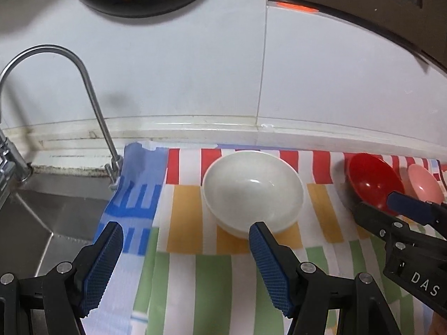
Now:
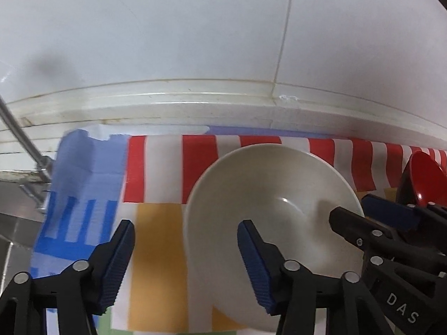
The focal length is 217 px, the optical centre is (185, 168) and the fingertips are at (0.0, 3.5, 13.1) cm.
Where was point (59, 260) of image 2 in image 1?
[121, 218]
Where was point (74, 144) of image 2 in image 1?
[134, 150]
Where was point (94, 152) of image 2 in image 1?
[146, 156]
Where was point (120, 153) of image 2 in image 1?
[163, 158]
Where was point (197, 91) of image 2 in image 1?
[210, 122]
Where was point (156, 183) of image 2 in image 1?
[186, 175]
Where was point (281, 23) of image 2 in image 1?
[258, 81]
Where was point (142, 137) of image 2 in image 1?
[177, 149]
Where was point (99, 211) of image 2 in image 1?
[149, 191]
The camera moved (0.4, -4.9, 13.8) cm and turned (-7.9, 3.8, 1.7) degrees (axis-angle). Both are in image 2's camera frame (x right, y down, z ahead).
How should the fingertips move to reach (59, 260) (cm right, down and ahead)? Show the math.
Match in image 1: (121, 218)
Lens distortion: too large to triangulate
Depth ≈ 16.0 cm
Right of the camera ≈ -11.5 cm
Down from the camera ≈ 8.3 cm
Offset = (right, down, depth) - fingertips = (-11.5, 8.3, 16.0) - (0.0, 3.5, 13.1) = (-11.5, 4.8, 2.9) cm
If I closed now, would that point be between the fingertips? no
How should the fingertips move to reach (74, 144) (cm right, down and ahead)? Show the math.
Match in image 1: (134, 150)
Lens distortion: too large to triangulate
Depth ≈ 19.9 cm
Right of the camera ≈ -11.3 cm
Down from the camera ≈ -2.5 cm
Offset = (right, down, depth) - fingertips = (-11.3, -2.5, 19.9) - (0.0, 3.5, 13.1) = (-11.3, -6.0, 6.8) cm
If I closed now, would that point be between the fingertips? no
